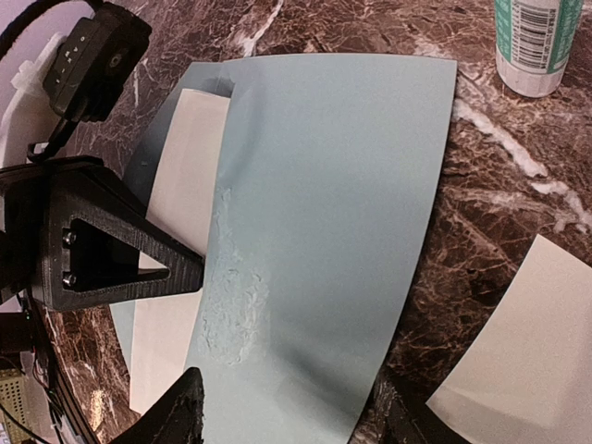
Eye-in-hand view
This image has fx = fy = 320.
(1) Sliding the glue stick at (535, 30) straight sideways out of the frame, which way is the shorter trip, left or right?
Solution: Right.
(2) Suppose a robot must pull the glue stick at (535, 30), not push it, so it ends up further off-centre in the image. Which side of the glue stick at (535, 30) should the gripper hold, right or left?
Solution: Right.
